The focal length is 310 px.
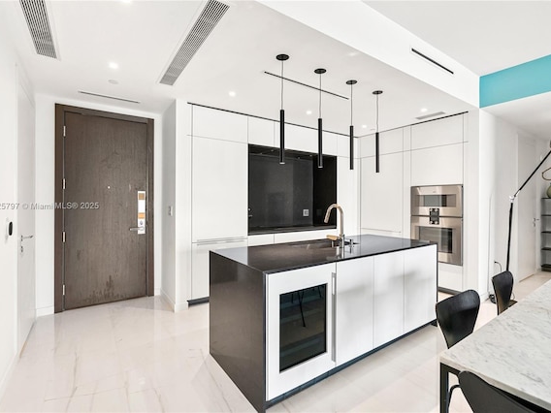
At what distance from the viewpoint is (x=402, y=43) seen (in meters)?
2.71

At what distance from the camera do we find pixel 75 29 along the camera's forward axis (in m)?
2.29

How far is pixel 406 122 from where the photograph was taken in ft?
15.1

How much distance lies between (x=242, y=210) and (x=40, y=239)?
2.40 m

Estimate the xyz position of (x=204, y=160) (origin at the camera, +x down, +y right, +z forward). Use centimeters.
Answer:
(-59, -91, 396)

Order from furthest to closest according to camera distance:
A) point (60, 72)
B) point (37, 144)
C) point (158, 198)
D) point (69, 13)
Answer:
point (158, 198) > point (37, 144) > point (60, 72) > point (69, 13)

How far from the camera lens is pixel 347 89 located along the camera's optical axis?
329 cm

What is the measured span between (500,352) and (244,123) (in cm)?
383

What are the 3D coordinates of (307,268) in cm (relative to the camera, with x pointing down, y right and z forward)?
(41, 21, 206)

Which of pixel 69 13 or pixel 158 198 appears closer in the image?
pixel 69 13

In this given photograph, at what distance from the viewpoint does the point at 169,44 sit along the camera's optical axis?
8.16 ft

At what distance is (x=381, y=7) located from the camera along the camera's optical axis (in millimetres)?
2427

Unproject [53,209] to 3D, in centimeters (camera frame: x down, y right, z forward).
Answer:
(4, -266, 378)

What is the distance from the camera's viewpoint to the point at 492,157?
413 centimetres

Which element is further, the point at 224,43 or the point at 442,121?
the point at 442,121

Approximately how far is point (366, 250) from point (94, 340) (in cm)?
272

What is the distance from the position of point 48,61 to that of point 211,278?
2.44 m

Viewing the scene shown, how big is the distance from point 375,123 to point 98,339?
14.6 ft

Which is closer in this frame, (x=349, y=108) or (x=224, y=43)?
(x=224, y=43)

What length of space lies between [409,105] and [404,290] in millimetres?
2287

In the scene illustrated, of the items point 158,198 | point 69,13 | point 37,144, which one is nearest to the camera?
point 69,13

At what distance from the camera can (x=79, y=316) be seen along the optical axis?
3.68m

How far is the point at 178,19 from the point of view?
2160mm
